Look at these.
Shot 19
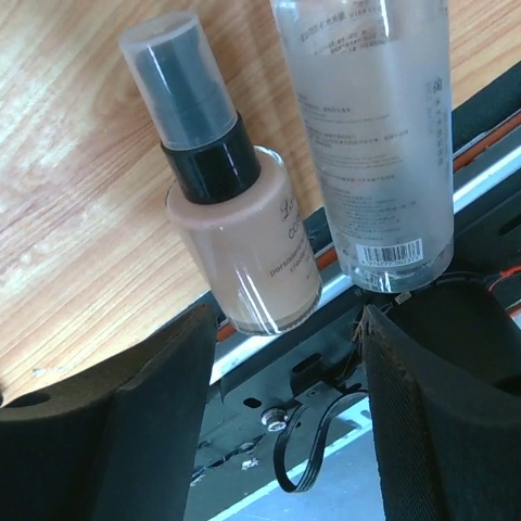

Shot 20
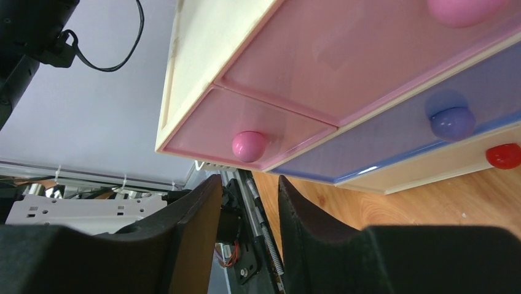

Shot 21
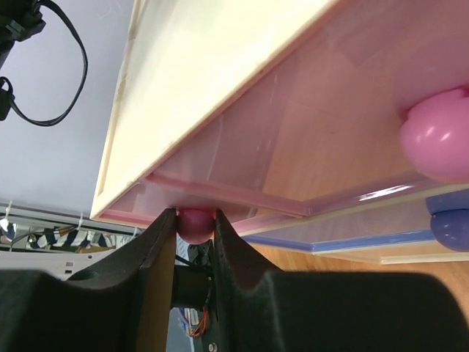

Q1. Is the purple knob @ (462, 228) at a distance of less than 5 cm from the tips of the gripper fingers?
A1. no

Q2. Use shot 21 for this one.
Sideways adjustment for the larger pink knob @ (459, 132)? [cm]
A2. 5.8 cm right or so.

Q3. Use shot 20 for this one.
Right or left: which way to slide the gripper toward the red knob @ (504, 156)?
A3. Right!

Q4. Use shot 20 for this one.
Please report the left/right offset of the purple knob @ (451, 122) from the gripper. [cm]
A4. 10.6 cm right.

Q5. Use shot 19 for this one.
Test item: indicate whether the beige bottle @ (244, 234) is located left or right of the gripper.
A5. Left.

